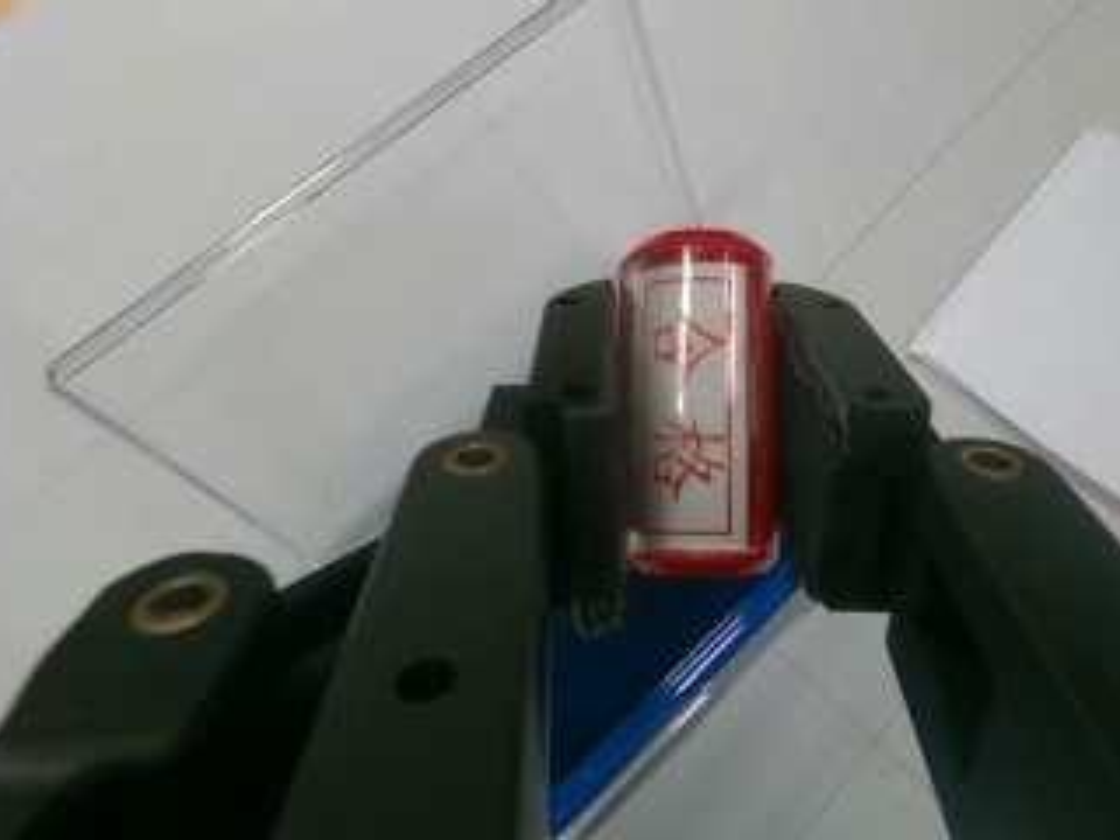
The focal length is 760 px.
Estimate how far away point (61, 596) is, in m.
0.209
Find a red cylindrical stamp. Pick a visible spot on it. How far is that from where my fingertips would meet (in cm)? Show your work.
Where the fingertips would meet: at (674, 387), depth ≈ 10.8 cm
Red cylindrical stamp: at (694, 274), depth ≈ 10.2 cm
Forward = object depth − fingertip depth = 10.2 − 10.8 = -0.6 cm
Right of the fingertips ≈ 0.3 cm
Down from the fingertips ≈ -1.5 cm
Total distance = √(forward² + right² + down²) = √((-0.6)² + 0.3² + (-1.5)²) = 1.6 cm
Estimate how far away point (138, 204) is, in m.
0.253
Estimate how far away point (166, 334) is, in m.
0.236
